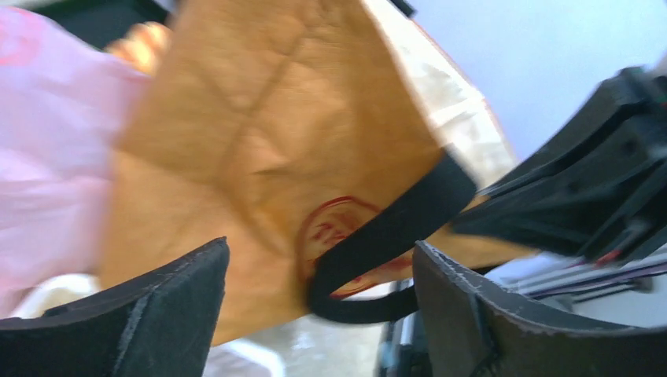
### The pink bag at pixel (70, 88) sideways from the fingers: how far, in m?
Left: 0.190 m

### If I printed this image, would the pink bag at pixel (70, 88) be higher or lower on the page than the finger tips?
Higher

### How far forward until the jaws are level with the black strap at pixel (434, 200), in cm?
5.2 cm

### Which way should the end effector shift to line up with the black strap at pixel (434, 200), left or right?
Right

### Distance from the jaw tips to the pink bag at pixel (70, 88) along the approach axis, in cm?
14.1 cm

